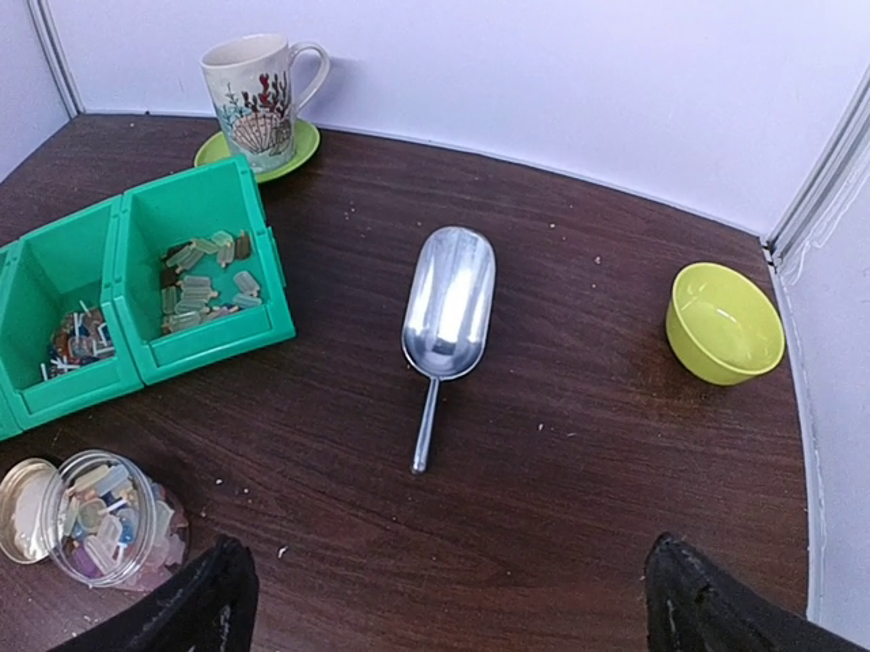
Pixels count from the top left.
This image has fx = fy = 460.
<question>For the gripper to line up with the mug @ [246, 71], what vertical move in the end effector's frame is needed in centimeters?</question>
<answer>up by 15.9</answer>
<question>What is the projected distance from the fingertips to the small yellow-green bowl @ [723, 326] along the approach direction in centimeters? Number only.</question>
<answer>27.3</answer>
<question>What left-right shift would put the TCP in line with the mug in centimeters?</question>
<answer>left by 18.7</answer>
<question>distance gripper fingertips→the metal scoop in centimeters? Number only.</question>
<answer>22.9</answer>
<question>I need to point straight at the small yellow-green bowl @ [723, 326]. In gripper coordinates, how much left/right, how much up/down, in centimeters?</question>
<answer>right by 25.4, down by 6.3</answer>
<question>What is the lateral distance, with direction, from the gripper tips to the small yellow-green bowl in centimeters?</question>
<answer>right by 25.4</answer>
